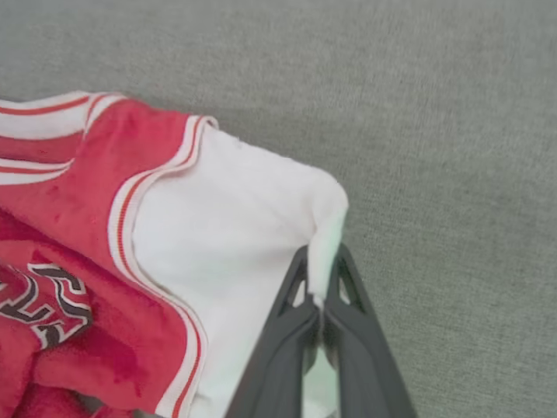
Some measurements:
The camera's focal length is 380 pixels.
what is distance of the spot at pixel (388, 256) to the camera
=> about 19.5 cm
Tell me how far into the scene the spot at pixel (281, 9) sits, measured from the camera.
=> about 24.7 cm
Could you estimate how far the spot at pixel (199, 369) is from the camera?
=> about 19.0 cm
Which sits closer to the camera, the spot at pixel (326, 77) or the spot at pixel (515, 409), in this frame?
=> the spot at pixel (515, 409)
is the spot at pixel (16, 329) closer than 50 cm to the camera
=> yes
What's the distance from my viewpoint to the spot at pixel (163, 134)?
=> about 19.3 cm
